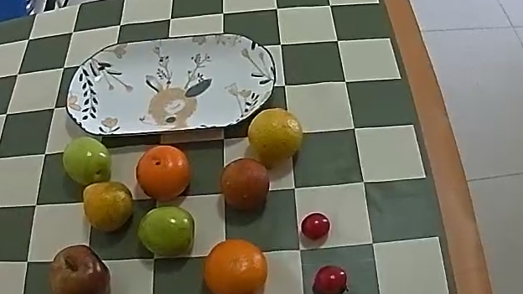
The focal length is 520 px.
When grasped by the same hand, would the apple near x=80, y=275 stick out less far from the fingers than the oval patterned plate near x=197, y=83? yes
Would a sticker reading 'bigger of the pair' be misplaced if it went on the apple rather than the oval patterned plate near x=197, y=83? yes
